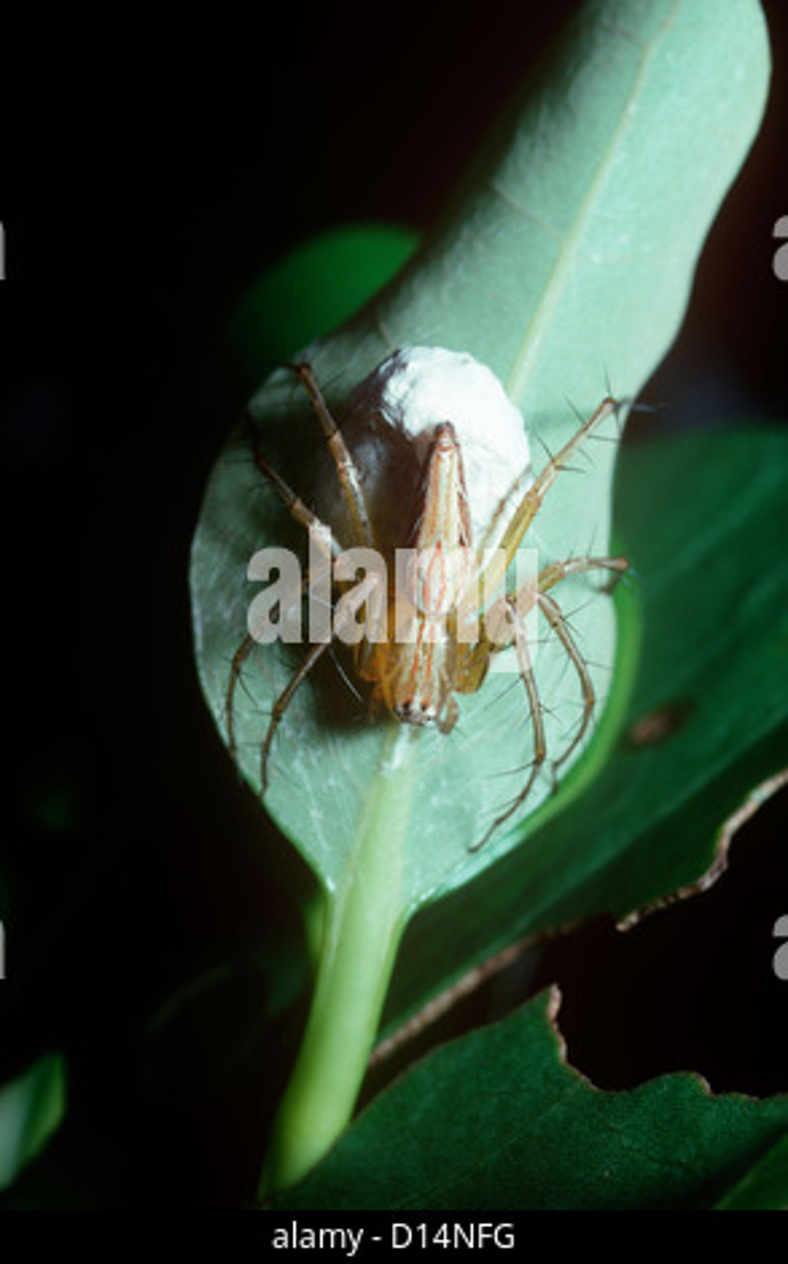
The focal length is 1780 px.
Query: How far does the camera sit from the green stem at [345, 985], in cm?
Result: 5.0 cm
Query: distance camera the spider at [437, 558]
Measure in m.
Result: 0.056 m
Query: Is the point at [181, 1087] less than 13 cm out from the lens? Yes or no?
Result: Yes
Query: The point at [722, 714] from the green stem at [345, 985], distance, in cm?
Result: 1.7 cm
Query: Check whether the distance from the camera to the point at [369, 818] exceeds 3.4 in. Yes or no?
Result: No
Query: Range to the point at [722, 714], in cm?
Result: 5.9 cm
